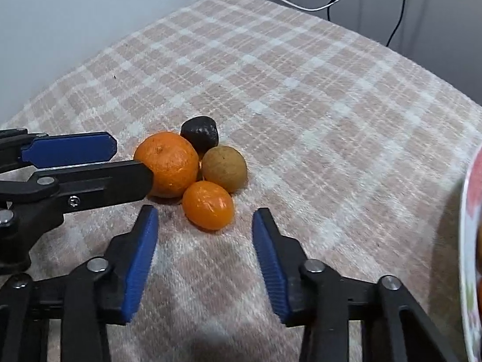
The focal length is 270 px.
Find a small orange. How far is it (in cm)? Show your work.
Position in the image: (208, 208)
Endpoints: (185, 191), (231, 220)
Size in pixels = sqrt((231 - 185)^2 + (220 - 191)^2) = 54 px
Actual size: about 2.8 cm
Distance from the camera = focal length * actual size / size in pixels = 270 * 2.8 / 54 = 14.0 cm
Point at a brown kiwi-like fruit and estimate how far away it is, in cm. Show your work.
Position in the image: (223, 166)
Endpoints: (204, 156), (247, 178)
Size in pixels = sqrt((247 - 204)^2 + (178 - 156)^2) = 48 px
Actual size: about 2.7 cm
Distance from the camera = focal length * actual size / size in pixels = 270 * 2.7 / 48 = 15.2 cm
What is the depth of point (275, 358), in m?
0.092
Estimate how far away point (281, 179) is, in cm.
15.5
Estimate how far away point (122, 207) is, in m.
0.160
